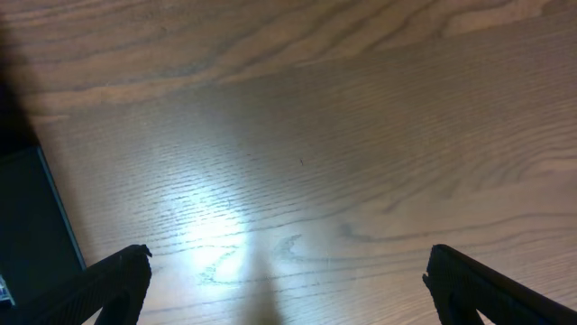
Camera-to-point at (41, 18) range?
A: 0.454 metres
B: 0.130 metres
C: 0.243 metres
D: 0.070 metres
C
From where the camera sits, does the point at (512, 301) lie nearer than the point at (308, 29)?
A: No
B: Yes
B
How far is the point at (41, 18) away from the point at (518, 259)?
A: 2.246 metres
B: 1.151 metres
C: 0.302 metres
D: 0.590 metres
D
Need depth of the point at (460, 88) from the camera.
A: 0.595 metres
B: 0.152 metres
C: 0.301 metres
C
Is the point at (518, 259) less than 0.31 metres away from where the picture was taken?
A: No
B: Yes
A
Need depth of the point at (488, 214) from the camera.
A: 0.357 metres
B: 0.676 metres
A
How far away from the viewer does the point at (473, 168) sit?
A: 0.334 metres
B: 0.199 metres
C: 0.119 metres
D: 0.559 metres
A
Estimate the true distance between the point at (460, 88) and the point at (488, 214).
A: 0.167 metres
B: 0.276 metres
A
